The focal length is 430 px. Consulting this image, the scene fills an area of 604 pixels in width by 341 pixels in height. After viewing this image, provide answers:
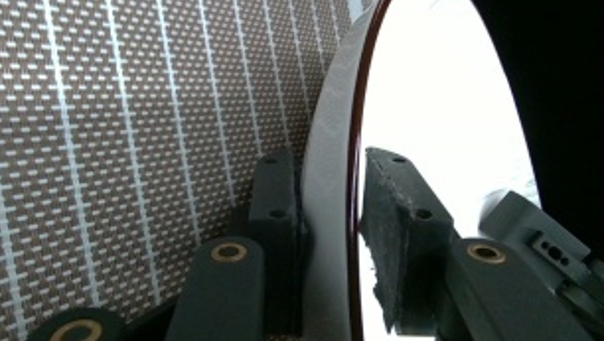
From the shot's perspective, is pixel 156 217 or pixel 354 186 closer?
pixel 354 186

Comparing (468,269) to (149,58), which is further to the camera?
(149,58)

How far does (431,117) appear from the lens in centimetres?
18.5

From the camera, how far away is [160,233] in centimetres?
9.4

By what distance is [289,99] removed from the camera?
0.436 feet

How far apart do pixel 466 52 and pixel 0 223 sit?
0.164 meters

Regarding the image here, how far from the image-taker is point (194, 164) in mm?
103

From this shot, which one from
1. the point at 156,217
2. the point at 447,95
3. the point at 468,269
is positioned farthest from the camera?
the point at 447,95

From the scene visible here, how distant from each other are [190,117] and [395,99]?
0.091 metres

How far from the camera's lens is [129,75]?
0.091 m

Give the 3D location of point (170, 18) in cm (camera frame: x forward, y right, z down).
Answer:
(10.1, -3.2, -3.6)

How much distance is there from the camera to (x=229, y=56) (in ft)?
0.377

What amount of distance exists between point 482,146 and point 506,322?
16.0 centimetres

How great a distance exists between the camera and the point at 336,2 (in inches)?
6.31

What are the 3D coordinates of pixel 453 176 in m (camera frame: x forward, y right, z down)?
(0.198, 0.069, 0.003)

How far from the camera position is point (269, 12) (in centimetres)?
12.9

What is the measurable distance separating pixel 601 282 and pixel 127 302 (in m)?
0.184

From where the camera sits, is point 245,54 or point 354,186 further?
point 245,54

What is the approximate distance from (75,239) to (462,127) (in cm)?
16.5

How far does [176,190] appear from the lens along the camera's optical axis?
0.098 m

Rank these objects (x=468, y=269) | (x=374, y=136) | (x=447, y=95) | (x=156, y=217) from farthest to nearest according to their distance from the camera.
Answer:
(x=447, y=95)
(x=374, y=136)
(x=156, y=217)
(x=468, y=269)

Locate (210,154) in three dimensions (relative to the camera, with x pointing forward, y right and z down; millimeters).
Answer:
(107, -23, -4)
